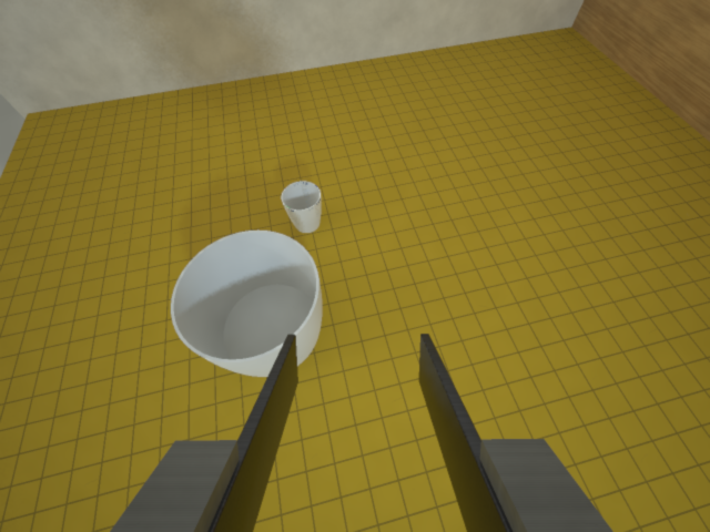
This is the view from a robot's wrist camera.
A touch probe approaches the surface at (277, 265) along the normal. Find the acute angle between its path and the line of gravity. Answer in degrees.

83

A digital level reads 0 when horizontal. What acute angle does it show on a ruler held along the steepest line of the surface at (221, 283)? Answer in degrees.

84

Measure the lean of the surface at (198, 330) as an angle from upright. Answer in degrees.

5

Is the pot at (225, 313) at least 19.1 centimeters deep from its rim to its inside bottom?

No

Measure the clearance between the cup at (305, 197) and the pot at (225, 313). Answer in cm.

6.9

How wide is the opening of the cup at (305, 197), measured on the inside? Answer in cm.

4.9

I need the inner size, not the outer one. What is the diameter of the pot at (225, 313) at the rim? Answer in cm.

13.3

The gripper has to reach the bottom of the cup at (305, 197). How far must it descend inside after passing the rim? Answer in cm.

5.5

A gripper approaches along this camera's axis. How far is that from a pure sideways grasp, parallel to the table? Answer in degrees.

59

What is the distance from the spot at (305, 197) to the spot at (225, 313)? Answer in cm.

18.8

